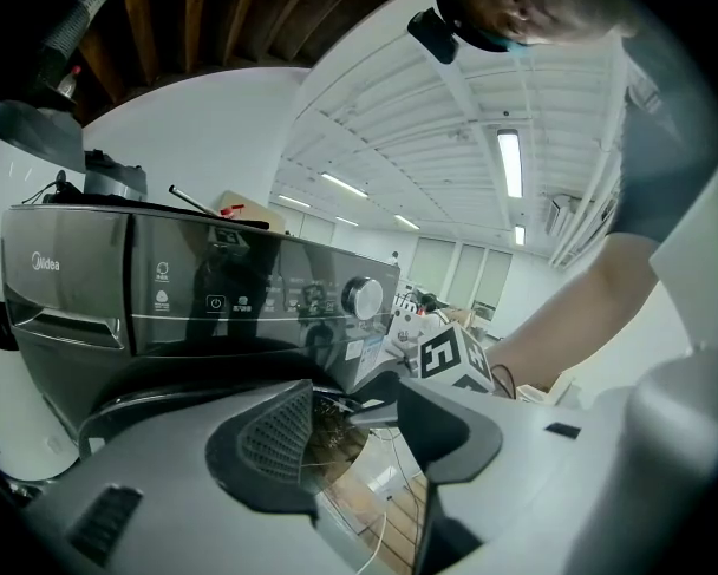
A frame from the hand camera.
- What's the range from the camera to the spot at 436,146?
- Estimated at 197.6 centimeters.
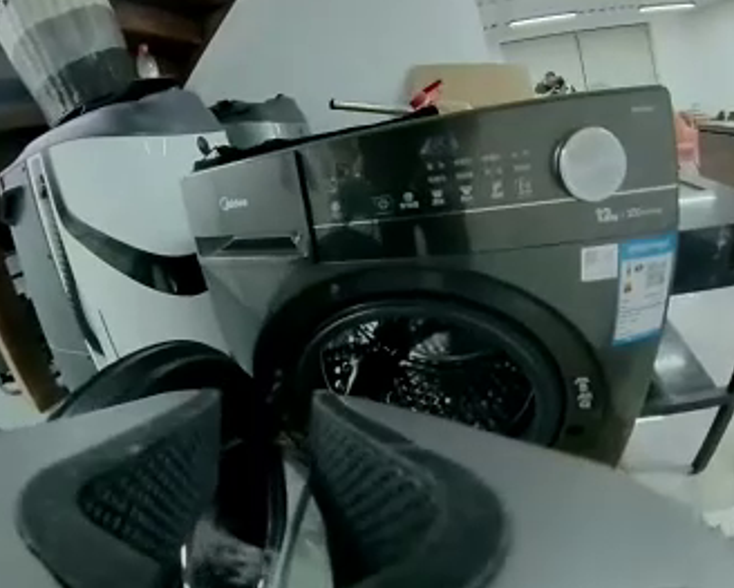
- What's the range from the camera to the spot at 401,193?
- Estimated at 33.7 centimeters.
